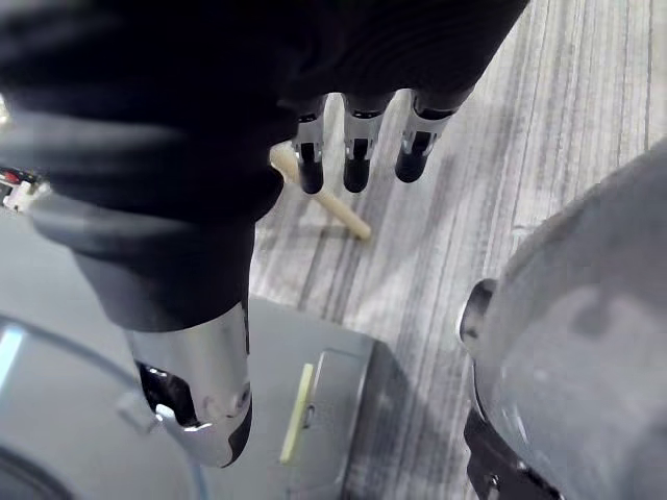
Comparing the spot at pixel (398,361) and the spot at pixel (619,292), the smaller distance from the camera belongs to the spot at pixel (619,292).
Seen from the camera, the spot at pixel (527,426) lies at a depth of 121 mm.
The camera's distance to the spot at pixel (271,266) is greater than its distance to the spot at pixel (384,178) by 96 mm.
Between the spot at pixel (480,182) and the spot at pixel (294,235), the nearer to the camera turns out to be the spot at pixel (480,182).
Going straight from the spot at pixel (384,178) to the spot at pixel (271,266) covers 296 mm.
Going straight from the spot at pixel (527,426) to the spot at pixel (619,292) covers 61 mm.
